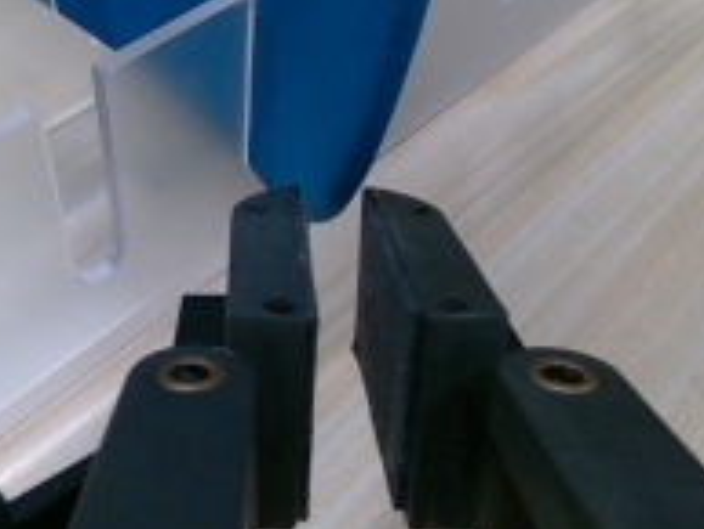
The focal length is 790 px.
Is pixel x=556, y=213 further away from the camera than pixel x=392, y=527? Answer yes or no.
Yes

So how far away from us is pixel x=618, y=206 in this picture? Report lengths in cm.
19.7

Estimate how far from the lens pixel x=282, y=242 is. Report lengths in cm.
9.7

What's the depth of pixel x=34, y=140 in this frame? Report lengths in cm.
10.9

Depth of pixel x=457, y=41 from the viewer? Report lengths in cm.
19.3

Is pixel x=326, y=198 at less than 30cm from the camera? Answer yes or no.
Yes

